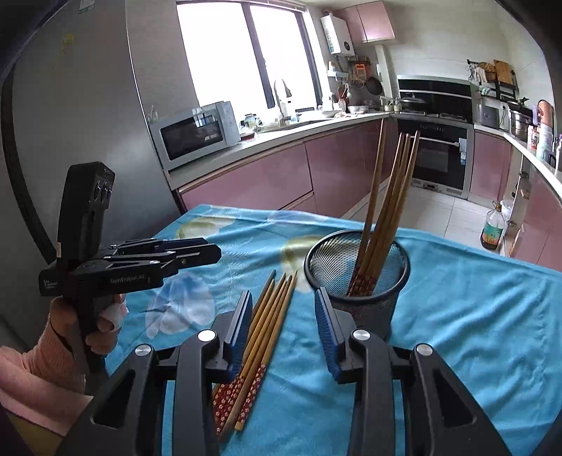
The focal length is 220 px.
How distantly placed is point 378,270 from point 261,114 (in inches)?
66.43

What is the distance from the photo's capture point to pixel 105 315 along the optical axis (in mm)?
142

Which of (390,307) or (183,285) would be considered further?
(183,285)

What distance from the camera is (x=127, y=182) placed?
520mm

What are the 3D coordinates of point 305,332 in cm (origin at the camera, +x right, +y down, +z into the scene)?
(2.7, 10.2, 22.9)

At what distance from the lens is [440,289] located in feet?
0.72

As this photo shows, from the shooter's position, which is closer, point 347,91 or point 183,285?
point 183,285

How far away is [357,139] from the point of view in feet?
4.79

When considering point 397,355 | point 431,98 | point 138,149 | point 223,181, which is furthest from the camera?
point 431,98

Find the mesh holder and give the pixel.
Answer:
(357, 277)

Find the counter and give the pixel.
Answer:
(474,315)

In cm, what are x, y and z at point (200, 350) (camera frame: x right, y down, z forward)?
(-3.0, 4.0, 6.8)

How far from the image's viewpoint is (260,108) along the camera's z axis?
158.0cm

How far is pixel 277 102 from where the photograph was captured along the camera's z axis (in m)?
1.46

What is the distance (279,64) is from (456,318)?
2266 mm

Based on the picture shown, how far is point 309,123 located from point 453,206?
5.071ft

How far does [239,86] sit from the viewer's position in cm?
137.1

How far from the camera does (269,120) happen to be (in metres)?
1.47

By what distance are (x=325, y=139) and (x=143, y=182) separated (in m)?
1.05
